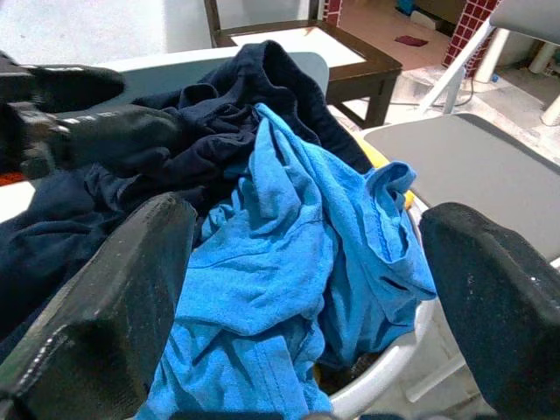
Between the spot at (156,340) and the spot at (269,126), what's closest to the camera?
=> the spot at (156,340)
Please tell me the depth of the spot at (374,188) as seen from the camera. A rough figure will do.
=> 233 mm
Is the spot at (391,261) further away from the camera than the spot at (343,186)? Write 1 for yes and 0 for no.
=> 0
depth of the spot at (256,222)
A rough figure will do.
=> 235 mm
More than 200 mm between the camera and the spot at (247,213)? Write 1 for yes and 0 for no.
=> 1
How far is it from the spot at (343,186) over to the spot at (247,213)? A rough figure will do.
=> 70 mm
